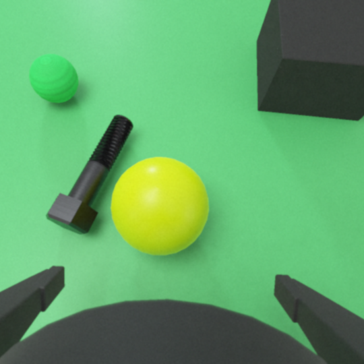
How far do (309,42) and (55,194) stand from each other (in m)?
0.241

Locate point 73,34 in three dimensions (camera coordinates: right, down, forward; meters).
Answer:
(-0.126, -0.170, 0.301)

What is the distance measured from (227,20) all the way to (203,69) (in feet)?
0.287

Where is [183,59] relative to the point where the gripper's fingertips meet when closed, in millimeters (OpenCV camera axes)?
(9, -185, 153)

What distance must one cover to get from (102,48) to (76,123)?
0.341 ft

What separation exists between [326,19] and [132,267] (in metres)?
0.257

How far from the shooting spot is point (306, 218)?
8.76 inches

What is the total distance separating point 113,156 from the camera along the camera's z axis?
0.217m

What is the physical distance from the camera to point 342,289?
0.659 feet

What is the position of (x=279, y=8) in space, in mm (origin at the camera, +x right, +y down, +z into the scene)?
(83, -150, 236)

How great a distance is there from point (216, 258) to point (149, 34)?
0.260m

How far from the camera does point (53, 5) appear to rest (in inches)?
12.68

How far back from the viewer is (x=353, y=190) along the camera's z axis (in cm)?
23.6

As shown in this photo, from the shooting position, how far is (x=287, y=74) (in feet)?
0.737

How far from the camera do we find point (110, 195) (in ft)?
0.724

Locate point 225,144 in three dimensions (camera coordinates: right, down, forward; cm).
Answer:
(3.9, -3.5, 24.9)

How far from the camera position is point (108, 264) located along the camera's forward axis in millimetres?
197

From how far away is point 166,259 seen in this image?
201 millimetres

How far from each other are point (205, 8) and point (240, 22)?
4.9cm
